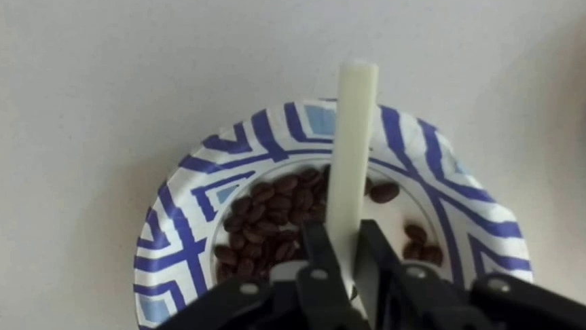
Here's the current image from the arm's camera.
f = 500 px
Does the spot at (326,322) lie farther from the camera than the spot at (413,212)?
1) No
2) Yes
1

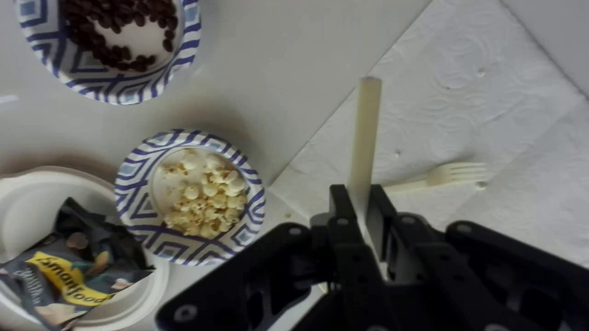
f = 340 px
Does the spot at (519,285) lie farther from the camera than the spot at (361,144)?
1) No
2) Yes
1

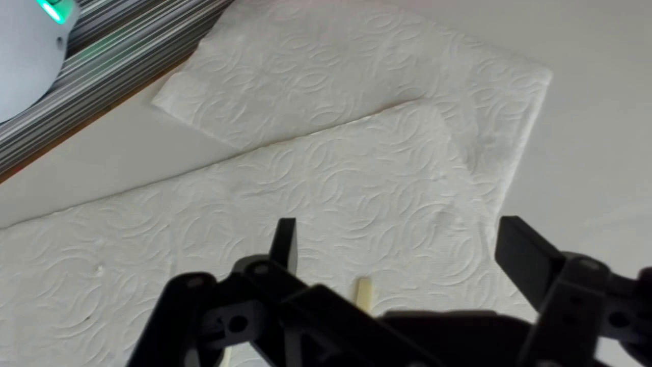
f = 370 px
Does the spot at (329,239) lie farther from the camera than the spot at (387,47)?
1) No
2) Yes
1

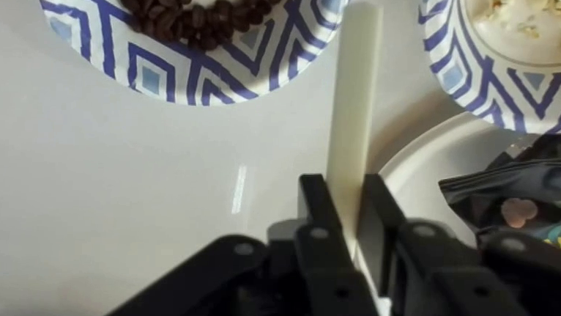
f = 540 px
Does the spot at (117,293) lie farther from the camera than the spot at (427,168)?
1) No
2) Yes
2

